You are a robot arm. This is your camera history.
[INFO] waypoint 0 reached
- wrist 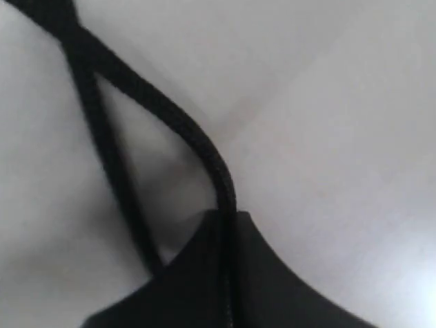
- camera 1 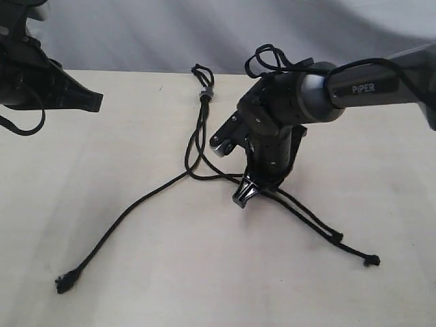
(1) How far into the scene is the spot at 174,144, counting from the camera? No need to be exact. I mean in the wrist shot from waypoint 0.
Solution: Around 11cm
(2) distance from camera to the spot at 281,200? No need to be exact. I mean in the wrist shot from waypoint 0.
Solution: Around 13cm
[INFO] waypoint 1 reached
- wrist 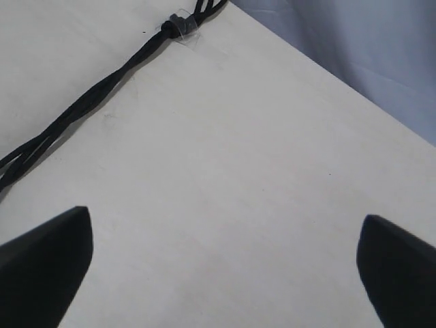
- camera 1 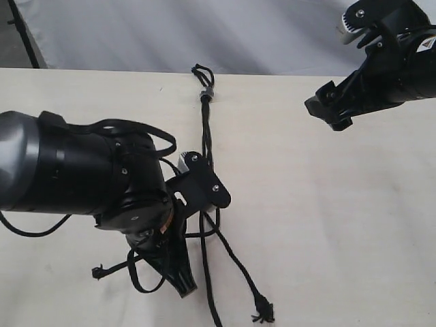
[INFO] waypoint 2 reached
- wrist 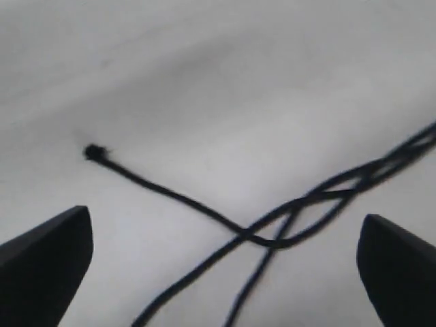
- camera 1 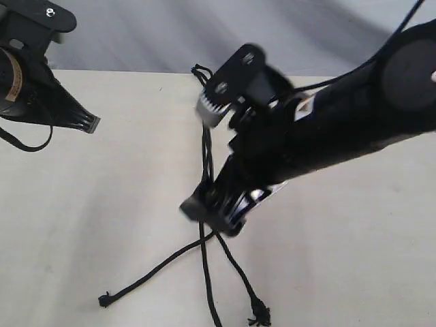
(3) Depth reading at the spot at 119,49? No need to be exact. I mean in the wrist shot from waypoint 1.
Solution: Around 43cm
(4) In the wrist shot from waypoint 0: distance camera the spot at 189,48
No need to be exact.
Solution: Around 10cm
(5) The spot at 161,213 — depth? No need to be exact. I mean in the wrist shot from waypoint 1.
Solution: Around 34cm
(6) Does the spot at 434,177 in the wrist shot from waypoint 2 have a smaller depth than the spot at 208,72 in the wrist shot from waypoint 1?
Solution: Yes
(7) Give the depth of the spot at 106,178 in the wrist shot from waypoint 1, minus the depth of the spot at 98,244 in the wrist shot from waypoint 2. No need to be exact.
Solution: 5cm
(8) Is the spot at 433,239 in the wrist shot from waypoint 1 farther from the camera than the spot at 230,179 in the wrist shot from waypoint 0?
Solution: Yes
